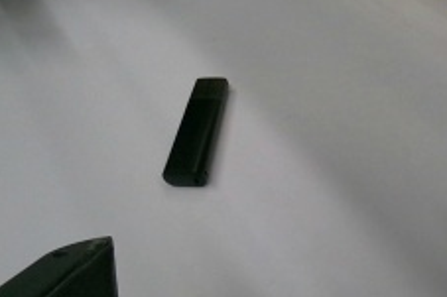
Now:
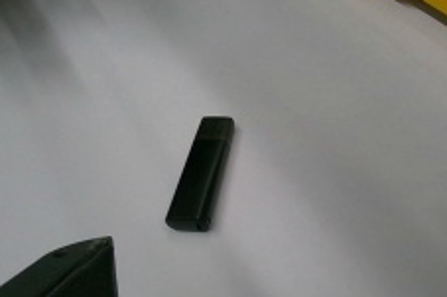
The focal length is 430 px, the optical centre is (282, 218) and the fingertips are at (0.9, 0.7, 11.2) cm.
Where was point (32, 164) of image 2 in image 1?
[27, 130]
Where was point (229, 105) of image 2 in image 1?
[222, 68]
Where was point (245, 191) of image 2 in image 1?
[241, 149]
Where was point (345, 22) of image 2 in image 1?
out of view
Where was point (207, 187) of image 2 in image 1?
[203, 143]
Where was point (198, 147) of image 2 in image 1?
[194, 106]
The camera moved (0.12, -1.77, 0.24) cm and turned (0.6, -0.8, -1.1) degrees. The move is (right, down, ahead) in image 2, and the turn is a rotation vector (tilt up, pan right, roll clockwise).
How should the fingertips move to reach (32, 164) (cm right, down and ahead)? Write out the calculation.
Match in image 1: (27, 130)
Lens distortion: small
Without the rotation = (27, 130) rotated by (-0.6, 0.8, 1.1) degrees = (37, 131)
Shift in y = 131 - 164 = -33 px
Pixels from centre = 131 - 218 = -87 px
Depth = (focal length × move down - pixels from centre × move ahead) / shift = (430 × (-1.77) - (-87) × 0.24) / (-33) = (-761.1 - (-20.88)) / (-33) = -740.22 / (-33) = 22.4 cm
Right of the camera ≈ -13.2 cm
Down from the camera ≈ -2.8 cm
Offset = (right, down, depth) - fingertips = (-13.2, -2.8, 22.4) - (0.9, 0.7, 11.2) = (-14.1, -3.5, 11.2) cm
Would the fingertips close on that exact spot? no
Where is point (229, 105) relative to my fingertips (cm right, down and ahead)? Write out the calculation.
Match in image 1: (222, 68)
Lens distortion: small
Without the rotation = (222, 68) rotated by (-0.6, 0.8, 1.1) degrees = (231, 72)
Shift in y = 72 - 105 = -33 px
Pixels from centre = 72 - 218 = -146 px
Depth = (focal length × move down - pixels from centre × move ahead) / shift = (430 × (-1.77) - (-146) × 0.24) / (-33) = (-761.1 - (-35.04)) / (-33) = -726.06 / (-33) = 22.0 cm
Right of the camera = (x - centre x) × depth / focal length = (229 - 282) × 22.0 / 430 = -2.7 cm
Down from the camera = (y - centre y) × depth / focal length = (105 - 218) × 22.0 / 430 = -5.8 cm
Offset = (right, down, depth) - fingertips = (-2.7, -5.8, 22.0) - (0.9, 0.7, 11.2) = (-3.6, -6.5, 10.8) cm
Would the fingertips close on that exact spot? no
